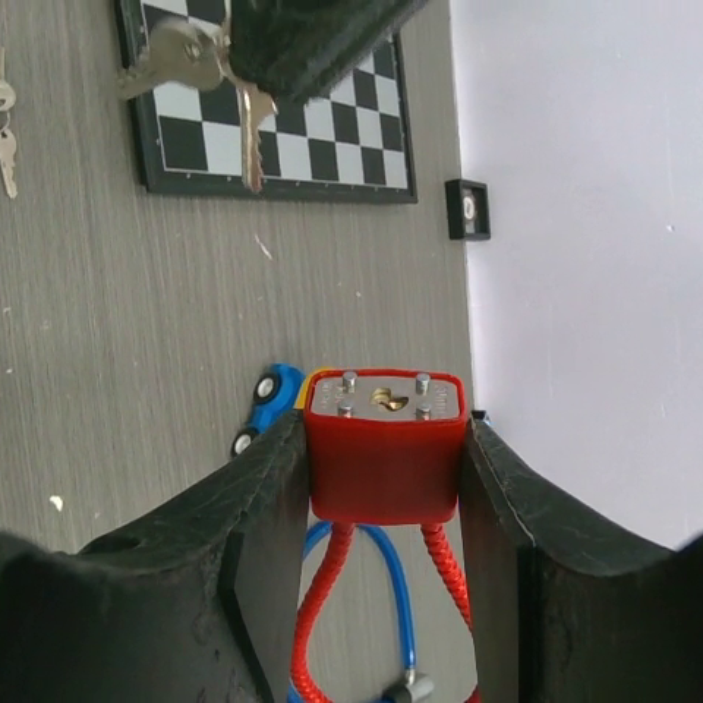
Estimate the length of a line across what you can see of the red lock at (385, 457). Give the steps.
Physical size ~ 3.4 cm
Endpoints: (385, 369), (385, 525)
Size in the image = 525 - 369 = 156 px
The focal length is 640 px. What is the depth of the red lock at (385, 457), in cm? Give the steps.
Depth = focal length * physical size / size in the image = 640 * 3.4 / 156 = 13.9 cm
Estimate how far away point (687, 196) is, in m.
0.66
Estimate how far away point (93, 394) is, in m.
0.40
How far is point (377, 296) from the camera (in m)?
0.63
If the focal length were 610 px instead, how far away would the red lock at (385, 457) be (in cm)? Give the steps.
Depth = focal length * physical size / size in the image = 610 * 3.4 / 156 = 13.3 cm
